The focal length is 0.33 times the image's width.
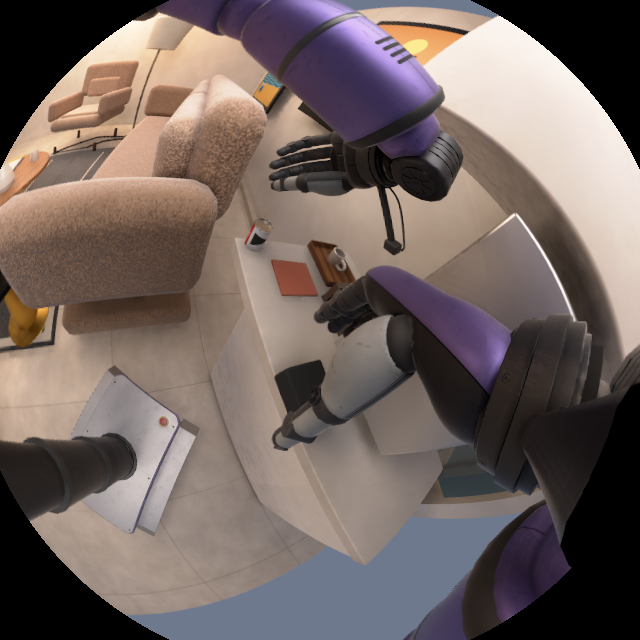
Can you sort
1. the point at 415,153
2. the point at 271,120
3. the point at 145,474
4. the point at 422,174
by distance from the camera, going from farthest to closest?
1. the point at 271,120
2. the point at 145,474
3. the point at 422,174
4. the point at 415,153

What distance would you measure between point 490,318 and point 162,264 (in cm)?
76.9

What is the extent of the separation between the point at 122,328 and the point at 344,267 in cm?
121.2

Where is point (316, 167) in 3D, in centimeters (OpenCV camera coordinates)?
(-0.8, -35.2, 40.5)

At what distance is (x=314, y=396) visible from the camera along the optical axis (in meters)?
0.164

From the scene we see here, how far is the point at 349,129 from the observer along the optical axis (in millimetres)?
156

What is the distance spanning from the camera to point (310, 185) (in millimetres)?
341

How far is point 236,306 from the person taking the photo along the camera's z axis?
1454mm

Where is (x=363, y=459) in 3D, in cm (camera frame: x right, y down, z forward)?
(10.6, 34.0, 43.5)

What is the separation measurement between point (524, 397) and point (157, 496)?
1204mm

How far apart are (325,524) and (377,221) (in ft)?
4.068

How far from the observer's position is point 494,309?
23.1 cm

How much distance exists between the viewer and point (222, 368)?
0.855 meters

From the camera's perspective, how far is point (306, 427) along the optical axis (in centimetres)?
17.5

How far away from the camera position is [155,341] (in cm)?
100.2

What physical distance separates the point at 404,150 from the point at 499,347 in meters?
0.225

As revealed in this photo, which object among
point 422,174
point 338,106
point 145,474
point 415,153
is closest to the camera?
point 338,106

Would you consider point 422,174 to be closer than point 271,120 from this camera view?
Yes

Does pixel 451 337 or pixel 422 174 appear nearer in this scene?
pixel 451 337

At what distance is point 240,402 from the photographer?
72.1 centimetres

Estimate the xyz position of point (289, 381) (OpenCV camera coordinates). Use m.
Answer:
(-0.055, 0.112, 0.374)

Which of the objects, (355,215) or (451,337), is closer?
(451,337)

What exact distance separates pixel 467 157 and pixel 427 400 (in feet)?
1.784
